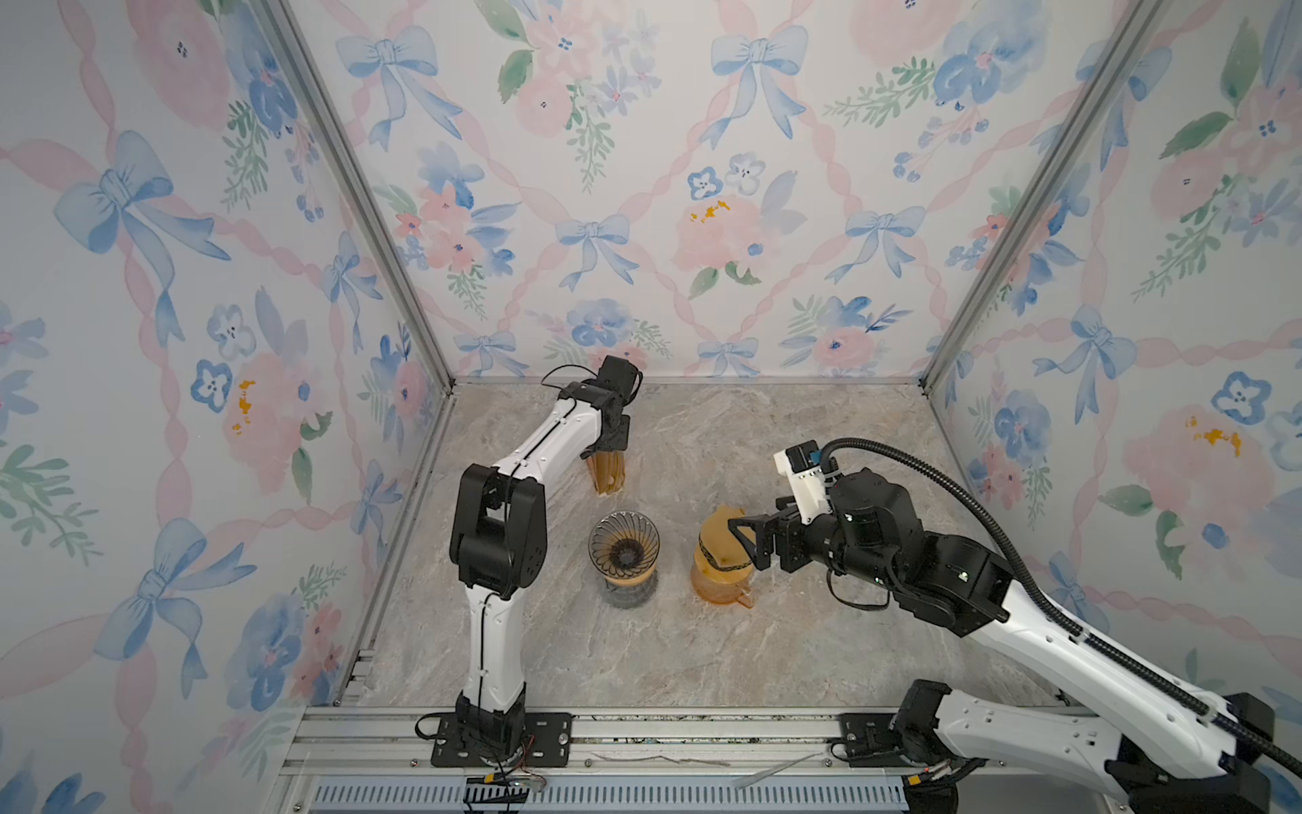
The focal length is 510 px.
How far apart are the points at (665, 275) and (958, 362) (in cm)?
72.2
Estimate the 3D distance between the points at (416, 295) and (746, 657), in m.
0.976
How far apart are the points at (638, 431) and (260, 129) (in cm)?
79.5
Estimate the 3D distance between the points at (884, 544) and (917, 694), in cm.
33.5
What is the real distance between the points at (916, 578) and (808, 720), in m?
0.427
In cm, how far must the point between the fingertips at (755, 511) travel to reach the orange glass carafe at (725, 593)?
27.4
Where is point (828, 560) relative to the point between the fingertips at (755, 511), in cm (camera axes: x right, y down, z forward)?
6.0, 3.7, -12.0
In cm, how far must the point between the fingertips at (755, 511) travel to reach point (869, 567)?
18.9
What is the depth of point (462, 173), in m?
0.908
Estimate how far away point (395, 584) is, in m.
0.931
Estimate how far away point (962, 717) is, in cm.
62.0
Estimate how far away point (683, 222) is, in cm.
98.6
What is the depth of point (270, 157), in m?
0.720
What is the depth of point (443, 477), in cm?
106.4
